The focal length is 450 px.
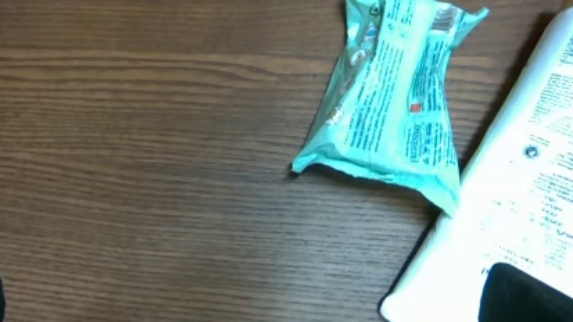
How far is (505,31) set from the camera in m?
0.279

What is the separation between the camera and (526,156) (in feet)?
0.742

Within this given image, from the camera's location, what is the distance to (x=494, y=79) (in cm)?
26.9

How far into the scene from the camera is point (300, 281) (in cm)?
23.2

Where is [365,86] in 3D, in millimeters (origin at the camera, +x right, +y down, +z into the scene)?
(39, -38, 232)

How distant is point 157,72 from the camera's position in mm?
262

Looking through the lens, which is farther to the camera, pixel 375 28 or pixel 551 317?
pixel 375 28

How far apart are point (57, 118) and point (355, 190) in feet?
0.576

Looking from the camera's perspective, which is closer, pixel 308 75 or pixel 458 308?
pixel 458 308

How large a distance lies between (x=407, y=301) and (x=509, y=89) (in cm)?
13.5

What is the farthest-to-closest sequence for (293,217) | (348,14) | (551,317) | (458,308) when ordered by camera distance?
(348,14)
(293,217)
(458,308)
(551,317)

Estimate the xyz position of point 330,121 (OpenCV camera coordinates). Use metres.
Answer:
(0.021, -0.020, 0.228)

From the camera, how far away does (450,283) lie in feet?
0.721

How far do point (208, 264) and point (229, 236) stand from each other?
0.018m

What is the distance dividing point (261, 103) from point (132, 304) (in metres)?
0.128

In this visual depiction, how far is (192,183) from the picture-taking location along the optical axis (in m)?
0.244

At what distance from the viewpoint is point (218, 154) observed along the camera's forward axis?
249 millimetres

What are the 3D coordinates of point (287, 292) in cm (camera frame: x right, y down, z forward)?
(0.0, 6.5, 23.0)

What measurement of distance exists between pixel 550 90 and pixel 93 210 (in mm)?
239

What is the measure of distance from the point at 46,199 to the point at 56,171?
0.016 m

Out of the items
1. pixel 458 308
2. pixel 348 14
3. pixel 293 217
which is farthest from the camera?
pixel 348 14

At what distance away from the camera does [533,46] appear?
0.276m
